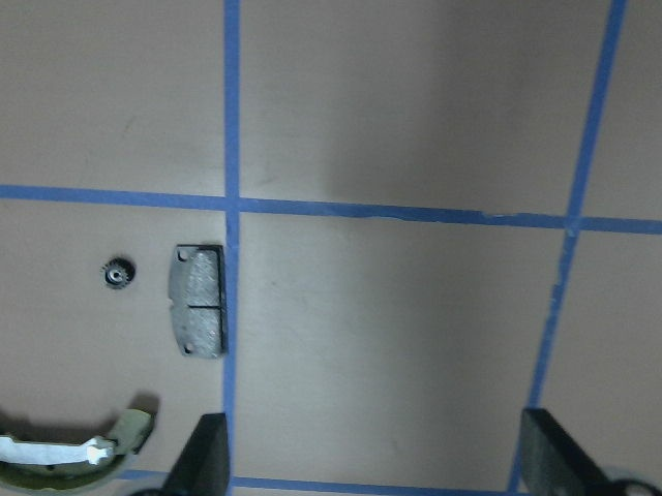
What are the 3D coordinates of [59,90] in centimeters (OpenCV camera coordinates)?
(-22.5, -13.1, 39.3)

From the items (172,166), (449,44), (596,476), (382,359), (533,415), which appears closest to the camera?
(596,476)

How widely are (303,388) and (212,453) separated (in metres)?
0.328

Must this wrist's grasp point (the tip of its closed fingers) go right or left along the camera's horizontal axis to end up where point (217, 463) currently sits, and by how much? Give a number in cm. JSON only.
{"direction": "left", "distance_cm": 4.5}

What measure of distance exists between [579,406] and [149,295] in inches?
16.13

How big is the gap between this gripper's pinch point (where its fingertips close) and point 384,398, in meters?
0.301

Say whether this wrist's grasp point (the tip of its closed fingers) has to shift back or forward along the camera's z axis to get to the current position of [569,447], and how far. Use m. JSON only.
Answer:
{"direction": "back", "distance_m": 0.041}

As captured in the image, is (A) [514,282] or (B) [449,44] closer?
(B) [449,44]

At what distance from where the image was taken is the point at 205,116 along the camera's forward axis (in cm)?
39.7

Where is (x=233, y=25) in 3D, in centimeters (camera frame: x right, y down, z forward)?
(-8.0, -17.9, 38.1)

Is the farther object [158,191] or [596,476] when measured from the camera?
[158,191]

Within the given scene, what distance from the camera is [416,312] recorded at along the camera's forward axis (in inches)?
16.83

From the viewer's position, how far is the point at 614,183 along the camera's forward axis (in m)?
0.403

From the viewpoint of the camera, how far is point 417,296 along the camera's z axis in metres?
0.424

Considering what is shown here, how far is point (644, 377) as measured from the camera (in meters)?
0.442

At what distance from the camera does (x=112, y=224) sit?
1.367 feet

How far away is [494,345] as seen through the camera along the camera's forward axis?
17.10 inches

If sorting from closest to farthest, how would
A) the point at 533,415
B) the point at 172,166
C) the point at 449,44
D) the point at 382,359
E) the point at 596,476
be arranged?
1. the point at 596,476
2. the point at 533,415
3. the point at 449,44
4. the point at 172,166
5. the point at 382,359

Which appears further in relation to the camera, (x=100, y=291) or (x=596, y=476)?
(x=100, y=291)

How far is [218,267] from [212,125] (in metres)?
0.121

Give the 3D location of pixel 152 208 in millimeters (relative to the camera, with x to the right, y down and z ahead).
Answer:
(-156, -36, 414)

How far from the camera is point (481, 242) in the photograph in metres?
0.413

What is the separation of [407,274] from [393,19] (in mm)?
208

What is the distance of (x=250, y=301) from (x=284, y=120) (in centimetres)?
16.1

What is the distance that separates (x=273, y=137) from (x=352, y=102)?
0.071 m

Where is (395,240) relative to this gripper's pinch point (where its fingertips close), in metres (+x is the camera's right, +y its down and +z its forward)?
(0.041, -0.066, 0.253)

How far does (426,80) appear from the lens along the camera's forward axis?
38.6 centimetres
